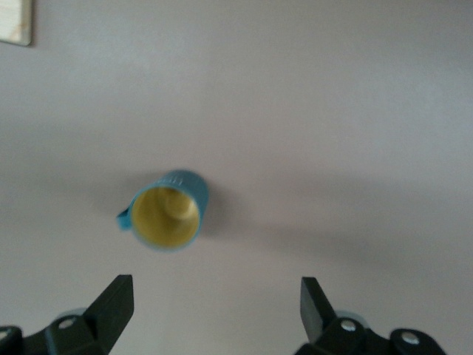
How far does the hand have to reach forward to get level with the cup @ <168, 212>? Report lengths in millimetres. 258
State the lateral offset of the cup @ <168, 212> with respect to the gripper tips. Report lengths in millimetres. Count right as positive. -89
